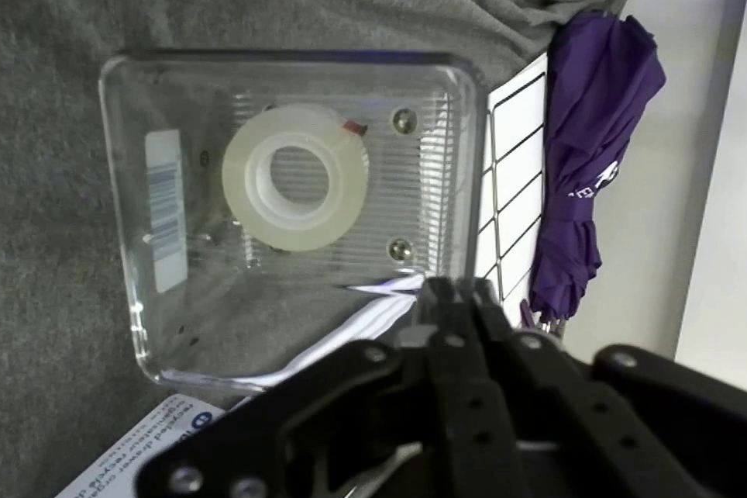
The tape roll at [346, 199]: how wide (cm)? 6.1 cm
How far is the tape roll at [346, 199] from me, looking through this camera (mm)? 237 mm
